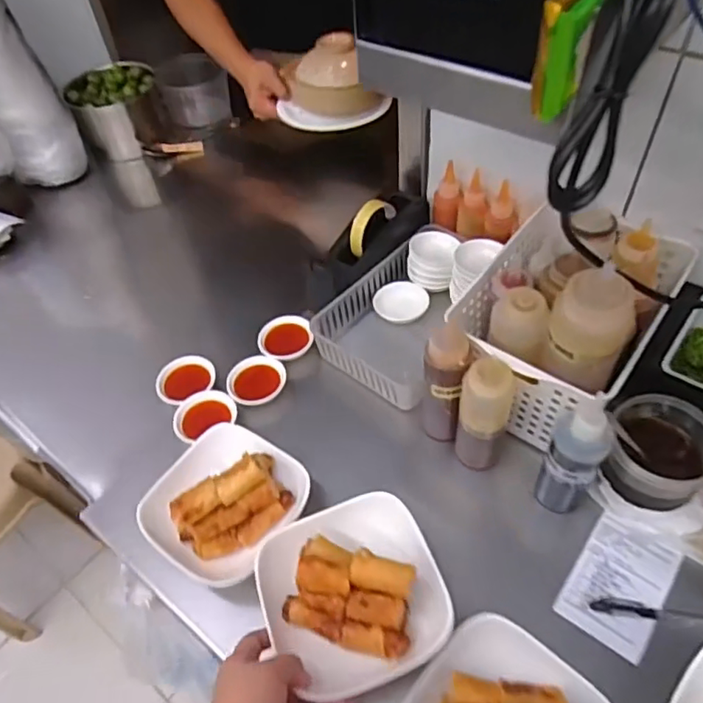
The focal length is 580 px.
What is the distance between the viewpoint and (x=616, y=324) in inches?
19.72

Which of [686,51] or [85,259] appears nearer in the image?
[686,51]

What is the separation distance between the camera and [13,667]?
4.445 feet

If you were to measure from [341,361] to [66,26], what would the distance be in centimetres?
96.6

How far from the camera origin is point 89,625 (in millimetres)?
1407

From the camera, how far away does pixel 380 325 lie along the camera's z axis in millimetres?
775

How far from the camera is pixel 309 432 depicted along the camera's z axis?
2.568 feet

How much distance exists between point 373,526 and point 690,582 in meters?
0.32

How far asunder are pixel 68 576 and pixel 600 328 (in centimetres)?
143.2

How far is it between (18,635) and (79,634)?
0.446ft

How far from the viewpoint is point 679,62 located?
533mm

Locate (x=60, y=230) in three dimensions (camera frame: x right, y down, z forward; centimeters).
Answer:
(-53.5, -22.2, 106.0)

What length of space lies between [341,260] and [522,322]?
0.31m

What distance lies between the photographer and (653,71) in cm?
55.5

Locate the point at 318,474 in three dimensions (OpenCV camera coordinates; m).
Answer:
(-0.046, 0.171, 0.803)

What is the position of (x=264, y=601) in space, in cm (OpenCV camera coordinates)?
(-7.6, 21.7, 50.1)

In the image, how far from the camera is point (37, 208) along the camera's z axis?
1.03 meters

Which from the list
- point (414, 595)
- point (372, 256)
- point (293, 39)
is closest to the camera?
point (414, 595)

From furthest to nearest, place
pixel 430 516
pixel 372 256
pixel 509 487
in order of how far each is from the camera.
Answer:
pixel 430 516, pixel 372 256, pixel 509 487

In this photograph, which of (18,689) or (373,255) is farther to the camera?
(18,689)

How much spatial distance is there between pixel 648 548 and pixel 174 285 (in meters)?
1.12

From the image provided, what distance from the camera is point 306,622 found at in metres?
0.49

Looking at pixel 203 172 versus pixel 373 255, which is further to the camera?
pixel 203 172
